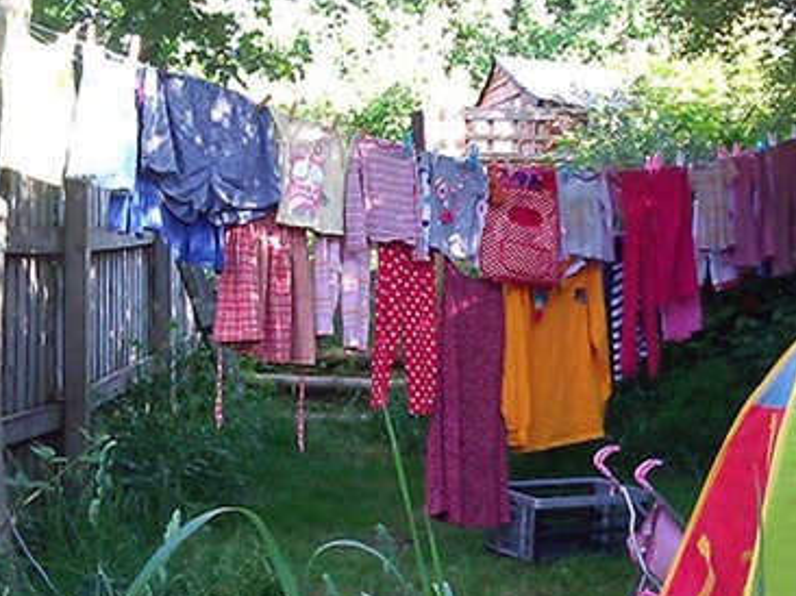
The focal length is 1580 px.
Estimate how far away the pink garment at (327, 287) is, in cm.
605.1
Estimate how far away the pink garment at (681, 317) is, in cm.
695.3
